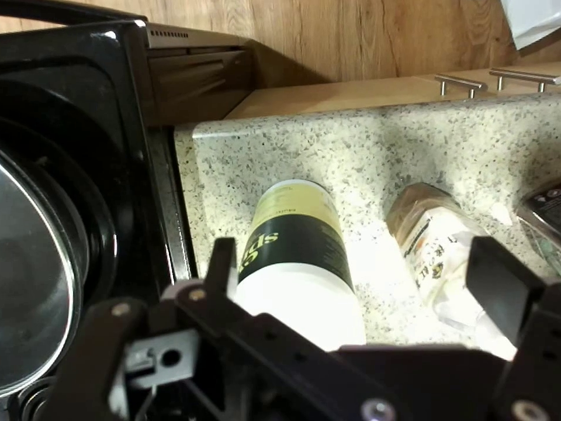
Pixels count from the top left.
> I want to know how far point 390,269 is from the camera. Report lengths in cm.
Looking through the camera, point 390,269 is about 45.7 cm away.
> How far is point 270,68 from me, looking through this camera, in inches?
The depth of point 270,68 is 47.0 in.
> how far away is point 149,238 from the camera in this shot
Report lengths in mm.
The estimated depth of point 149,238 from the camera is 395 mm.
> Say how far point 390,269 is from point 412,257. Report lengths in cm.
Going straight from point 390,269 to point 412,257 covers 12.8 cm.
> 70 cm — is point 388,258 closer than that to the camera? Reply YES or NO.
YES
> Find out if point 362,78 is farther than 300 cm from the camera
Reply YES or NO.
NO
